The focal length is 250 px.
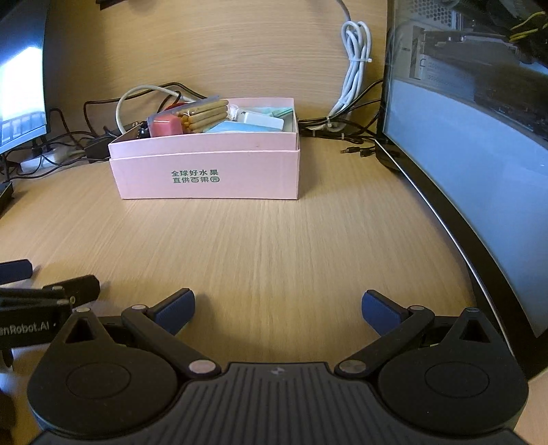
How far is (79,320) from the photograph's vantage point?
0.206ft

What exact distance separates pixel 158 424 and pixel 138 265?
17.1 centimetres

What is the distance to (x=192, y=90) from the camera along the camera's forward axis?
0.39 metres

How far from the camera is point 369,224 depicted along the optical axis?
22.5 cm

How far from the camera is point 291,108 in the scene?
33.8 centimetres

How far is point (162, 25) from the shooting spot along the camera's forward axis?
1.000ft

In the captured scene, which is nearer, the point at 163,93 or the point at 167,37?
the point at 167,37

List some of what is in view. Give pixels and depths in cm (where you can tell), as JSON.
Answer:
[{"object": "curved monitor", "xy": [479, 171], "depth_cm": 14.7}, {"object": "pink cardboard box", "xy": [206, 171], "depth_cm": 23.5}, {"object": "pink block", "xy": [166, 127], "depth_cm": 23.1}, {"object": "white adapter", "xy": [260, 120]}]

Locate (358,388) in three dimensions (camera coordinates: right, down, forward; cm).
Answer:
(1.8, 3.5, 4.8)

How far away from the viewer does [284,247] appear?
0.20m

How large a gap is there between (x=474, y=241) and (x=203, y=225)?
224 millimetres

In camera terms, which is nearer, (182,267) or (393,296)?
(393,296)

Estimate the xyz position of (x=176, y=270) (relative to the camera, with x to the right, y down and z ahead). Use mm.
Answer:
(-75, 29, 179)

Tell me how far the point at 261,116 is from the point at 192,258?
18.3 centimetres

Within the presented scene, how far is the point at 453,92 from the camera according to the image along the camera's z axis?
0.539 feet

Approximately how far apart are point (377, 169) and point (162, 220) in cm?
26.9

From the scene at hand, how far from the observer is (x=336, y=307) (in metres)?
0.16

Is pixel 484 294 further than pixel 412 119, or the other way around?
pixel 412 119
